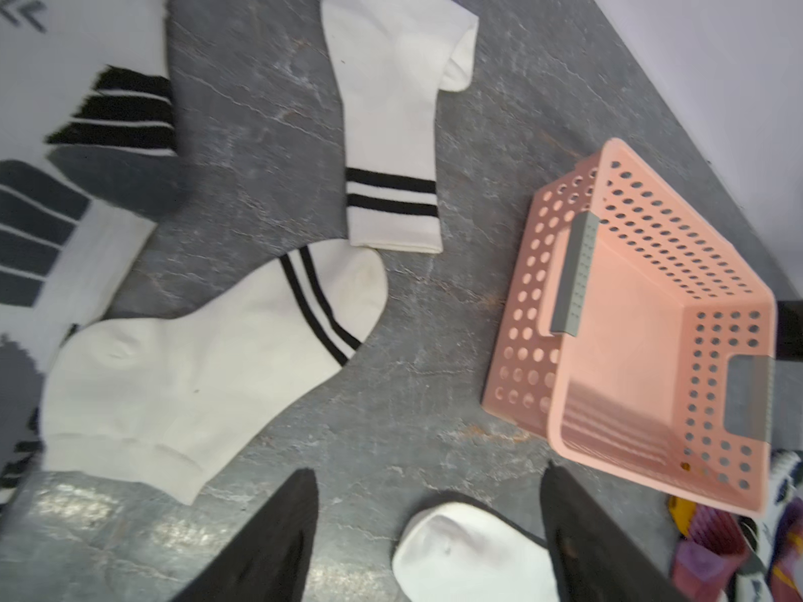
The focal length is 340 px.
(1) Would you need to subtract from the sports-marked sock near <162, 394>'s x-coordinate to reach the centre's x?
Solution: No.
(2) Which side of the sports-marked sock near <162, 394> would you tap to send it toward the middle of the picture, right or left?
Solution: Left.
